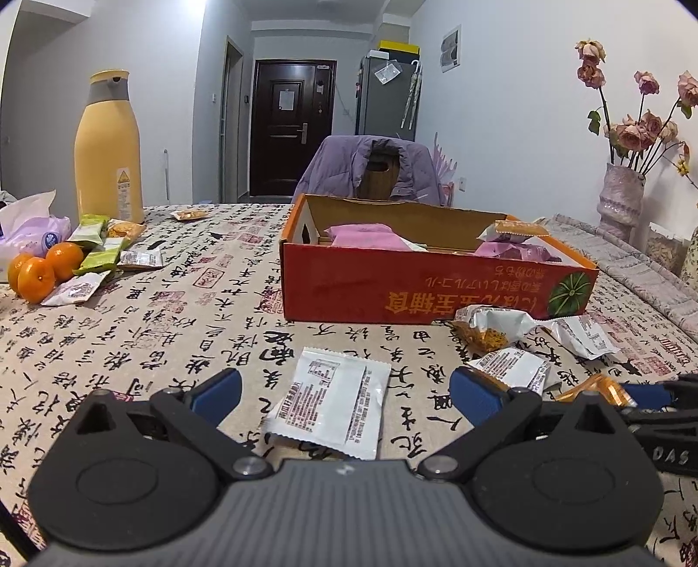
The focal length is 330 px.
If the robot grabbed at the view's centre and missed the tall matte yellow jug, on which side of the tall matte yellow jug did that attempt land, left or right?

right

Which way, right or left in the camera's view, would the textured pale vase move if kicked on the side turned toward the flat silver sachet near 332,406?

right

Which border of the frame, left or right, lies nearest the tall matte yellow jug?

left

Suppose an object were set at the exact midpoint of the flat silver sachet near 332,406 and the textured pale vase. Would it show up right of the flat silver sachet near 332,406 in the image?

yes

